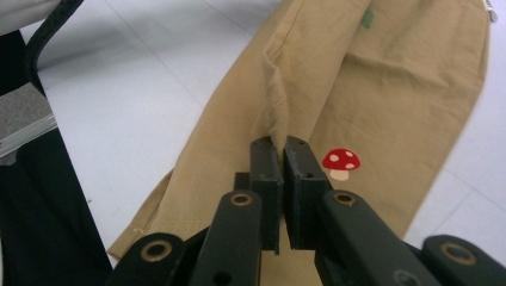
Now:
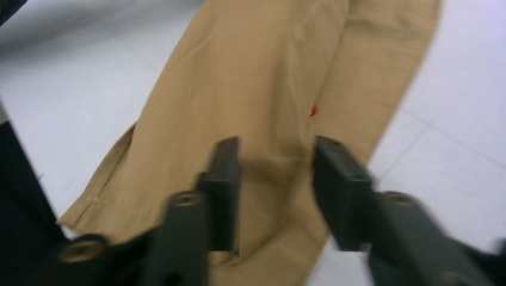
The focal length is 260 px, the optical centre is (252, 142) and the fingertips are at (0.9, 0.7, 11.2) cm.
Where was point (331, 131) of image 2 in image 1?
[373, 188]
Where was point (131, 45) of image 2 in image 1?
[177, 76]
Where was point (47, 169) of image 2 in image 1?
[95, 194]
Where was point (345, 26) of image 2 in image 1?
[389, 77]
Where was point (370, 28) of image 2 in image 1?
[413, 81]
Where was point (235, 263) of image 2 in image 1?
out of view
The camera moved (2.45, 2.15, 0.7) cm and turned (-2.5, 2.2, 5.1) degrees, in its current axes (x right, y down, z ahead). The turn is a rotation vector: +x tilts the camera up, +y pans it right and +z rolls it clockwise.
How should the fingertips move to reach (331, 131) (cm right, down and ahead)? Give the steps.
In image 1: (373, 188)
Lens distortion: small
Without the rotation = (373, 188) rotated by (2.5, -2.2, -5.1) degrees = (363, 165)
Parallax in y = 165 - 131 = 34 px
Pixels from centre = 165 - 142 = 23 px
Depth = (focal length · move down - pixels from centre · move ahead) / parallax = (260 · 2.15 - 23 · 0.7) / 34 = (559 - 16.1) / 34 = 542.9 / 34 = 16.0 cm
Right of the camera = (x - centre x) · depth / focal length = (331 - 252) · 16.0 / 260 = 4.9 cm
Down from the camera = (y - centre y) · depth / focal length = (131 - 142) · 16.0 / 260 = -0.7 cm
Offset = (right, down, depth) - fingertips = (4.9, -0.7, 16.0) - (0.9, 0.7, 11.2) = (4.0, -1.4, 4.8) cm
Between the fingers? no
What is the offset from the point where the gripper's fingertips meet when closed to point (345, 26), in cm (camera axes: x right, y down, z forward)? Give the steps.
In image 1: (389, 77)
Lens distortion: small
Without the rotation = (389, 77) rotated by (2.5, -2.2, -5.1) degrees = (371, 55)
Parallax in y = 55 - 26 = 29 px
Pixels from centre = 55 - 142 = -87 px
Depth = (focal length · move down - pixels from centre · move ahead) / parallax = (260 · 2.15 - (-87) · 0.7) / 29 = (559 - (-60.9)) / 29 = 619.9 / 29 = 21.4 cm
Right of the camera = (x - centre x) · depth / focal length = (345 - 252) · 21.4 / 260 = 7.7 cm
Down from the camera = (y - centre y) · depth / focal length = (26 - 142) · 21.4 / 260 = -9.5 cm
Offset = (right, down, depth) - fingertips = (7.7, -9.5, 21.4) - (0.9, 0.7, 11.2) = (6.8, -10.2, 10.2) cm
Between the fingers? no
